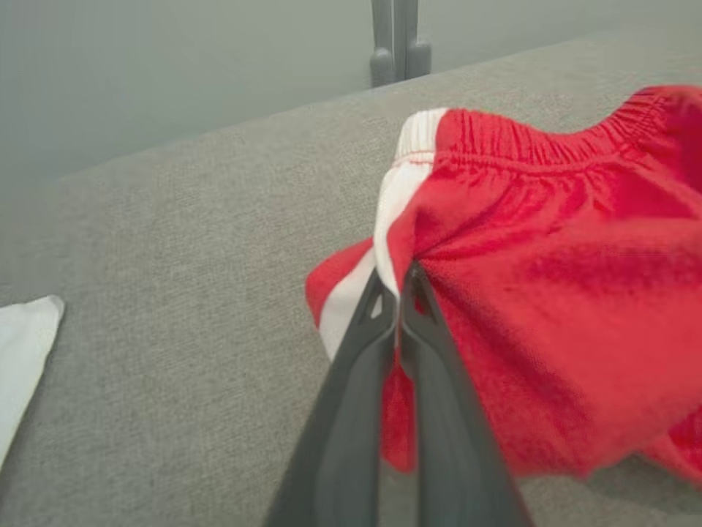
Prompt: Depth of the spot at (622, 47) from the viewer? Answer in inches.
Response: 11.7in or so.

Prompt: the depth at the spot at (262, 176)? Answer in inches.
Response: Around 9.3in.

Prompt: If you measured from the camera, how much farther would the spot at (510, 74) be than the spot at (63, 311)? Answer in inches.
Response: About 3.5in.

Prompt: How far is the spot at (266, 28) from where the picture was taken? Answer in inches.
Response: That's 19.1in.

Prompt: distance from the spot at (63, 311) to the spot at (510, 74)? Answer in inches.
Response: The distance is about 13.8in.

